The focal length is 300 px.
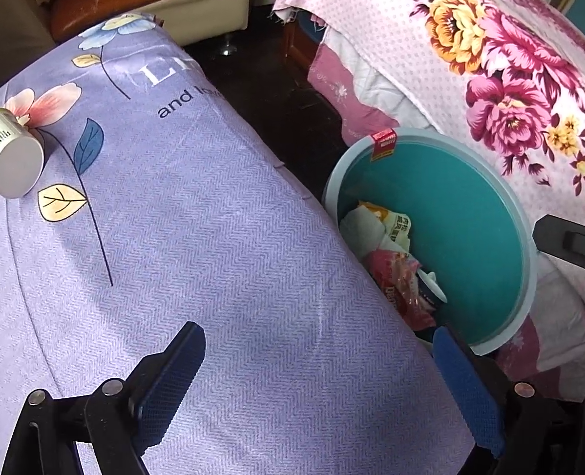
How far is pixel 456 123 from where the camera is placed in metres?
0.36

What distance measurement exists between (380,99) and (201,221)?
0.45 meters

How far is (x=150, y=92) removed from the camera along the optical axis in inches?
8.22

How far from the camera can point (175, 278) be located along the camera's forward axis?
0.15 metres

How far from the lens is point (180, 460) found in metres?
0.11

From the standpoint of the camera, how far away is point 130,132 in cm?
19.3

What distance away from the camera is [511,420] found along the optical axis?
0.05 meters

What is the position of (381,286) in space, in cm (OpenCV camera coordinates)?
(10.6, 5.9, 34.8)

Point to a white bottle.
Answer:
(8,156)

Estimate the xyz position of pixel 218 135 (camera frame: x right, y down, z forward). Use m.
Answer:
(-0.051, -0.069, 0.193)

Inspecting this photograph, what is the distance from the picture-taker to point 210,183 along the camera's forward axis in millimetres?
179

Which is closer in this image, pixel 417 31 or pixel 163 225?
pixel 163 225

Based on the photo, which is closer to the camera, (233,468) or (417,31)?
(233,468)

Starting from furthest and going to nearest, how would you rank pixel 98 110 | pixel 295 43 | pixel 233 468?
pixel 295 43 → pixel 98 110 → pixel 233 468

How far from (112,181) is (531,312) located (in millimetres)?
587

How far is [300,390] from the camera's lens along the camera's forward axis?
0.14m

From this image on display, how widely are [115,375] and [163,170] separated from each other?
127mm

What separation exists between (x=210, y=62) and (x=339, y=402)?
1184 millimetres

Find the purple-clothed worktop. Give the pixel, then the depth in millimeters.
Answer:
(208, 241), 164 millimeters
